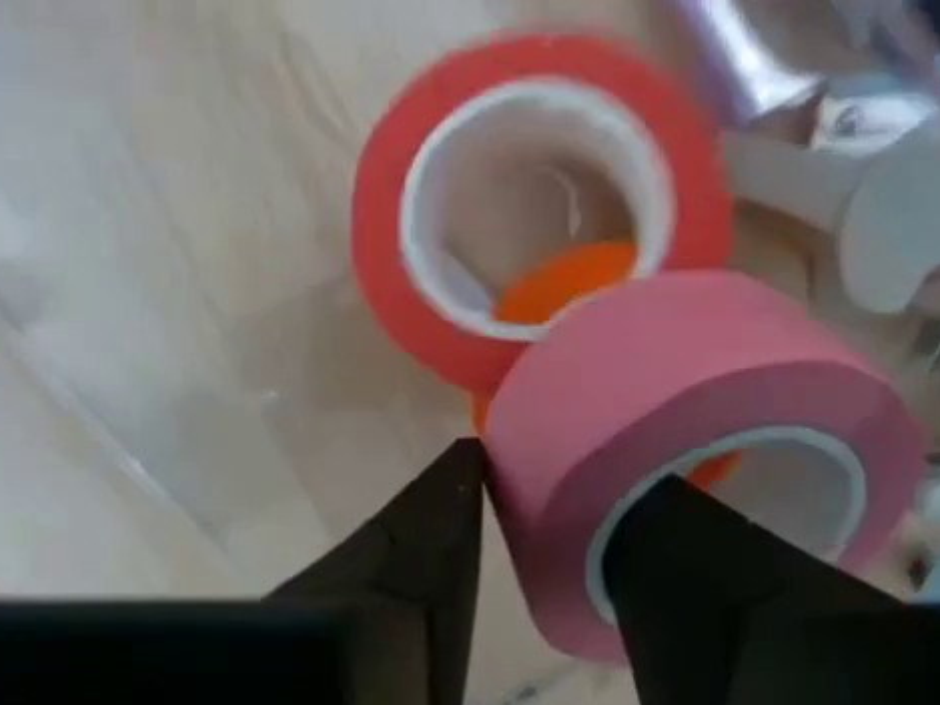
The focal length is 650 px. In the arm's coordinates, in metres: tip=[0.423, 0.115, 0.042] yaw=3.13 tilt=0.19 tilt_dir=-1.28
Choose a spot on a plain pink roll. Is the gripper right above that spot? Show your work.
Plain pink roll: pixel (688, 363)
Where the gripper would land: (545, 469)
Error right in the picture ≈ 0.016 m
Error up in the picture ≈ 0.023 m
Picture right, in the arm's axes = (cos(yaw), sin(yaw)) = (cos(3.13), sin(3.13)) = (-1.000, 0.012)
Picture up, in the arm's axes = (-sin(yaw), cos(yaw)) = (-0.012, -1.000)
Move = error right * picture right + error up * picture up = 0.016 * (-1.000, 0.012) + 0.023 * (-0.012, -1.000) = (-0.016, -0.023) m
New position = tip + move = (0.423, 0.115) + (-0.016, -0.023) = (0.407, 0.092) m
Distance to move = sqrt((-0.016)^2 + (-0.023)^2) = 0.028 m
Lined up (within 0.02 m)? 0.028 >= 0.02, so no
